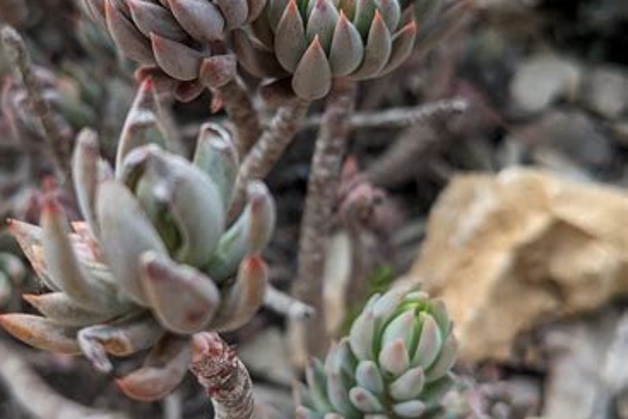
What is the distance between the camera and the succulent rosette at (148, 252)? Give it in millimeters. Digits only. 139
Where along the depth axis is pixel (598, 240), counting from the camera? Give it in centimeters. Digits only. 21
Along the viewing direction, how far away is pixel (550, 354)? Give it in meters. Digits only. 0.22
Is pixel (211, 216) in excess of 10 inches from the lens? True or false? False.
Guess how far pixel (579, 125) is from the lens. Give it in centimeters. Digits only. 25
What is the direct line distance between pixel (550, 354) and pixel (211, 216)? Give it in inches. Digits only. 4
